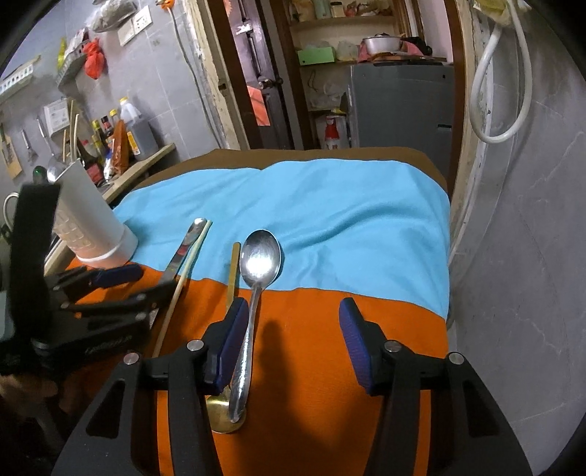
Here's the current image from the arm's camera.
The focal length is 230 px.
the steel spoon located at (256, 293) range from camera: 6 inches
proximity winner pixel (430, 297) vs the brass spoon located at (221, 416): The brass spoon located at (221, 416)
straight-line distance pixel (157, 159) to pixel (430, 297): 31 inches
